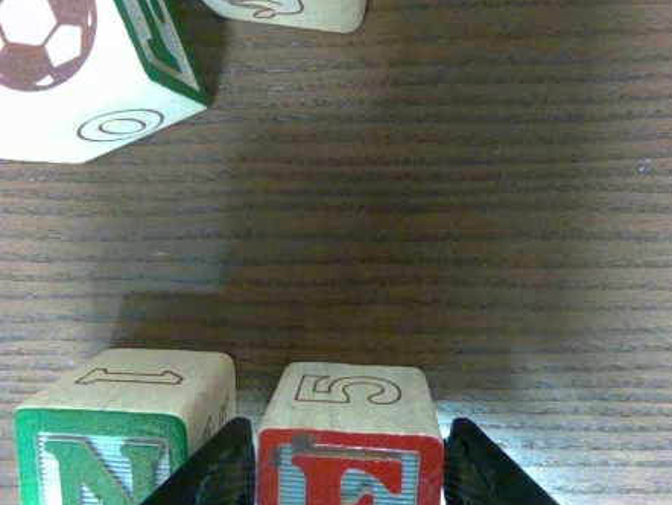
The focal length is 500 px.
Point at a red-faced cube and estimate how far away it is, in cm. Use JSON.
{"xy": [348, 485], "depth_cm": 7.7}
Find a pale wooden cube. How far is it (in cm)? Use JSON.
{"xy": [116, 425], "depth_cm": 7.9}
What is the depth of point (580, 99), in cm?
9.6
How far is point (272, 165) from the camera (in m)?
0.101
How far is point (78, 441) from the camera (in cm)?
8.0
